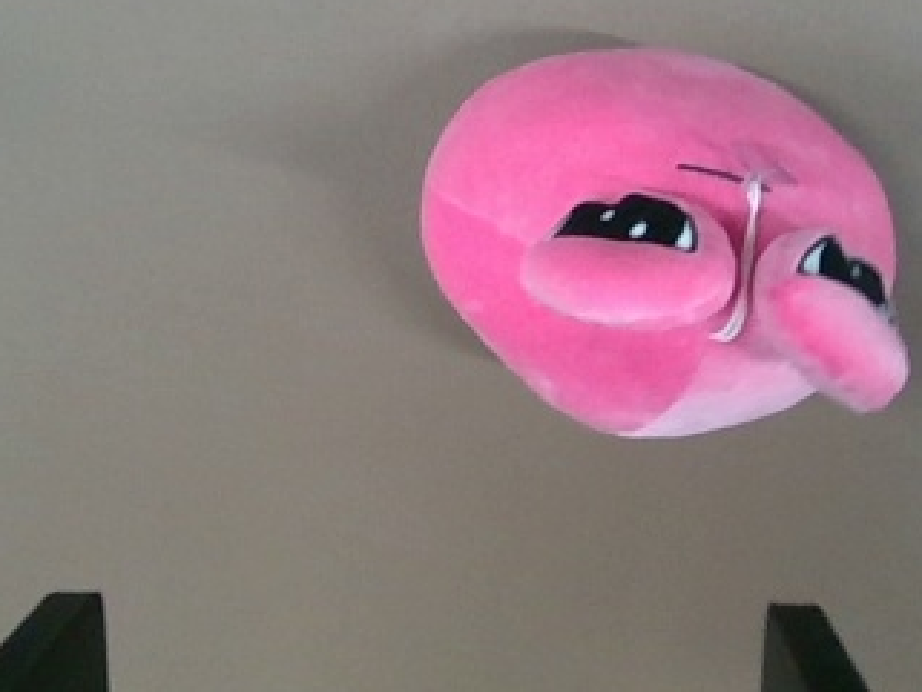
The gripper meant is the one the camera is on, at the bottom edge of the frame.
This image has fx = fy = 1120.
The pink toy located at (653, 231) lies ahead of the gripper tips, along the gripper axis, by 172 mm.
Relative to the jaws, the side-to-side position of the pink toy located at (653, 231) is 54 mm to the right.
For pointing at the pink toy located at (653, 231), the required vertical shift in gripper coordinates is up.
